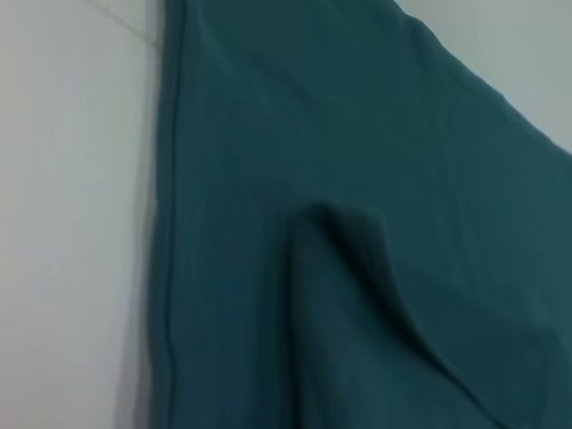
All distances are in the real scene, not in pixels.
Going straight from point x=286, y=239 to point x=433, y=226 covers twelve centimetres.
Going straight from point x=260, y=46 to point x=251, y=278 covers thirteen centimetres.
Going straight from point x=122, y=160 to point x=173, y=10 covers nine centimetres.
